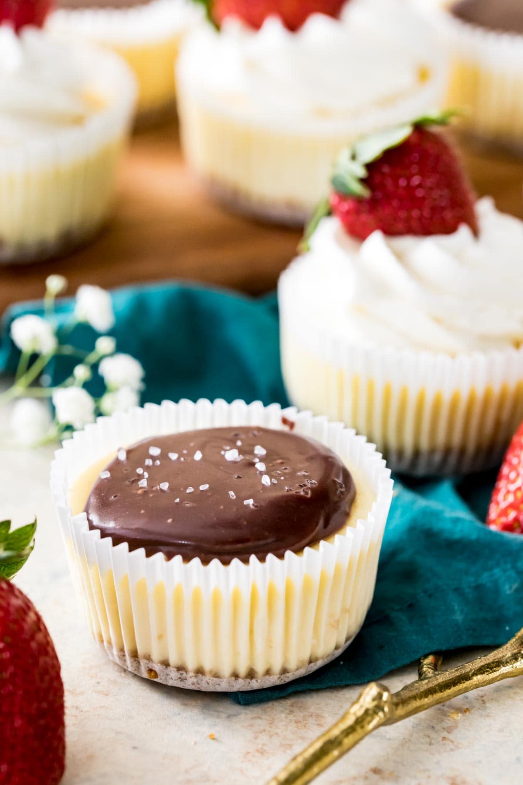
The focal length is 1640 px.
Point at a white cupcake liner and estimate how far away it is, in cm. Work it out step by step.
Position in the image: (215, 593)
Edges: (65, 541), (371, 596)
Size in the image = √((371 − 65)² + (596 − 541)²) = 311 px
True size ≈ 6.3 cm
Depth = focal length × true size / size in the image = 1640 × 6.3 / 311 = 33.2 cm
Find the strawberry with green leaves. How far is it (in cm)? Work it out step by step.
Position in the image: (401, 184)
Edges: (319, 205), (465, 173)
Size in the image = √((465 − 319)² + (205 − 173)²) = 149 px
True size ≈ 3.7 cm
Depth = focal length × true size / size in the image = 1640 × 3.7 / 149 = 40.7 cm
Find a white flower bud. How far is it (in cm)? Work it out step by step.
Position in the image: (30, 421)
Edges: (27, 444), (32, 398)
Size in the image = √((32 − 27)² + (444 − 398)²) = 46 px
True size ≈ 1.2 cm
Depth = focal length × true size / size in the image = 1640 × 1.2 / 46 = 42.8 cm
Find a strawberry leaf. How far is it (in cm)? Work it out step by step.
Position in the image: (314, 223)
Edges: (300, 252), (327, 197)
Size in the image = √((327 − 300)² + (252 − 197)²) = 61 px
True size ≈ 1.6 cm
Depth = focal length × true size / size in the image = 1640 × 1.6 / 61 = 43.0 cm
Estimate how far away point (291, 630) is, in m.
0.331
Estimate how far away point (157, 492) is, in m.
0.333
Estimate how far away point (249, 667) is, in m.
0.334
